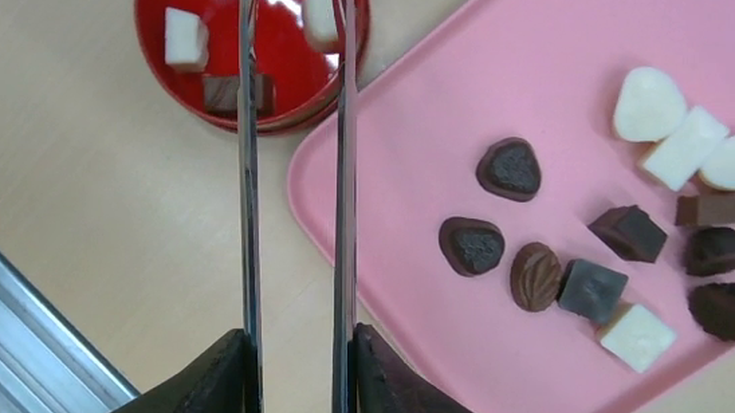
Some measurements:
If this photo were cropped to just its right half, would most of the pink tray at (530,62) survive the crop?
Answer:
yes
Would a small pan to the right move the dark square at (593,287) closer to the edge of the picture?
Answer:
no
If you kept only the pixel columns with index below width / 2, would the cream-white square at (637,337) still be visible?
Answer:
no
